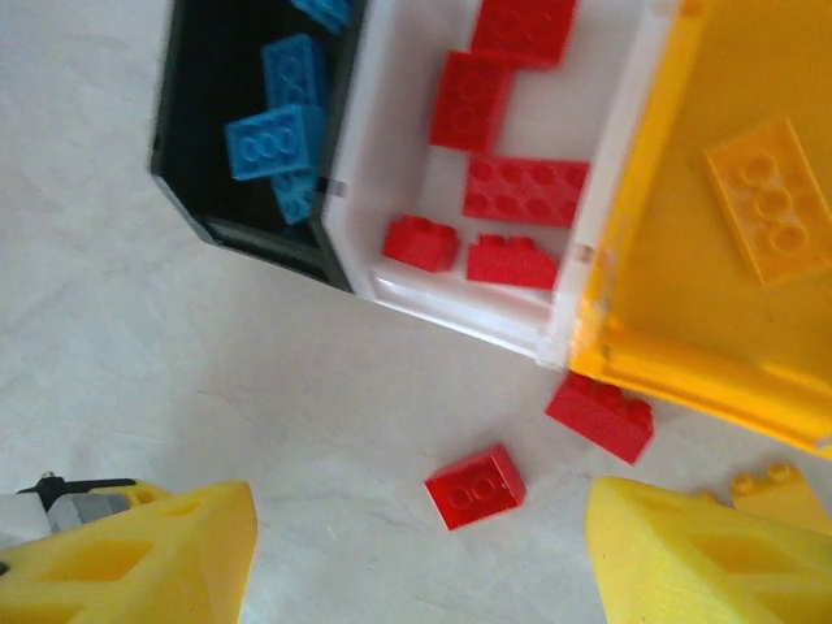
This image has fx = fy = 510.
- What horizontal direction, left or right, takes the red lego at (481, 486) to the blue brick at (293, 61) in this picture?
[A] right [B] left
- B
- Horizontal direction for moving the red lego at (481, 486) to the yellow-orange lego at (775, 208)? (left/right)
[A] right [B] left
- A
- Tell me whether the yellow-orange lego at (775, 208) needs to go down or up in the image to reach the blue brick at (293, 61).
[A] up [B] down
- A
